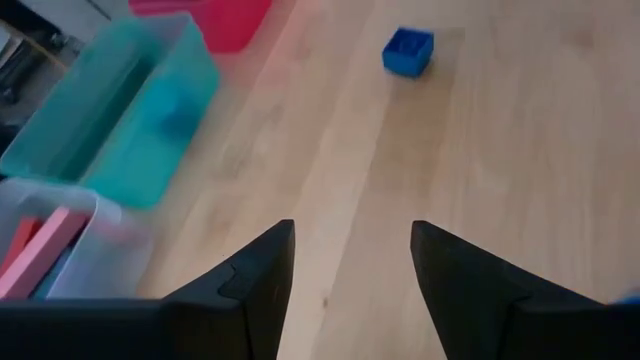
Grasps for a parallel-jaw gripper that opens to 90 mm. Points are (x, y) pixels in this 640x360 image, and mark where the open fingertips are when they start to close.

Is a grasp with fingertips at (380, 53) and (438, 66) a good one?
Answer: Yes

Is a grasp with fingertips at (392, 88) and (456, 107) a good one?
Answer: No

